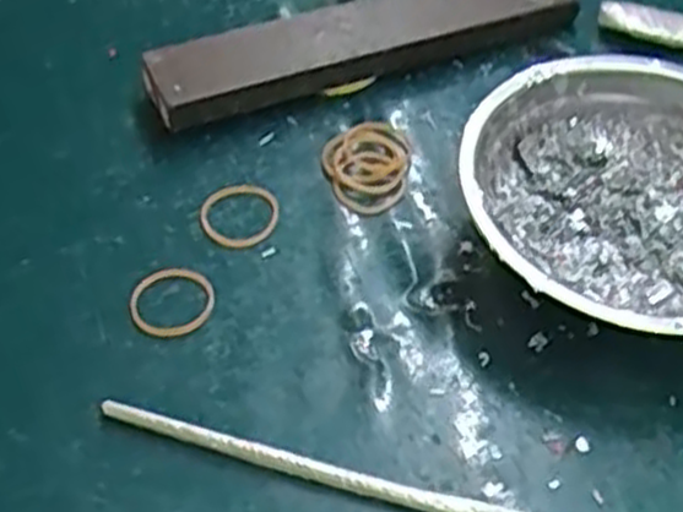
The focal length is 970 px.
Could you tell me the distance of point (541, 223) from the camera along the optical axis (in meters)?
0.366

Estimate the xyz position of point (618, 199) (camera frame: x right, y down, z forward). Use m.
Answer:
(0.108, -0.022, 0.378)

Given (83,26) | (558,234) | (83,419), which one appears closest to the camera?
(83,419)

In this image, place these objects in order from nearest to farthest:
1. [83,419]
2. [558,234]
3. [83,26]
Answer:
[83,419], [558,234], [83,26]

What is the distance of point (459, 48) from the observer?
424 millimetres

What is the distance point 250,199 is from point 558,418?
14.4 centimetres

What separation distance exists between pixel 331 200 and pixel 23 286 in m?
0.120

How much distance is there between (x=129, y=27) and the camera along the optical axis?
0.435 metres

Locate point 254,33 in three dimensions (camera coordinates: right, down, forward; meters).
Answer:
(-0.036, -0.092, 0.399)

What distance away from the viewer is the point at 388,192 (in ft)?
1.260

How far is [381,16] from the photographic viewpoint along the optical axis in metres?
0.419

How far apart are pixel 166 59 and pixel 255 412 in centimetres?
15.4

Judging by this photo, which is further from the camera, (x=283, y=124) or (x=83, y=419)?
(x=283, y=124)

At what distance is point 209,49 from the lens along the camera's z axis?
397mm

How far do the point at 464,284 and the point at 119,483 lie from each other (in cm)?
14.0

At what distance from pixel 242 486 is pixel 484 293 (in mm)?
113

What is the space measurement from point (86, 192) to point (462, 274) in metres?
0.151

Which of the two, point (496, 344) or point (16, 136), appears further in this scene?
point (16, 136)

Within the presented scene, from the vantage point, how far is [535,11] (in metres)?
0.431

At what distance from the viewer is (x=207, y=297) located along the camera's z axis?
0.353m

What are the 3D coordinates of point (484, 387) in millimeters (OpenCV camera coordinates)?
(49, 45, 333)

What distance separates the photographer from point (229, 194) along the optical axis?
0.381m

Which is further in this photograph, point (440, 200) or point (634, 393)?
point (440, 200)
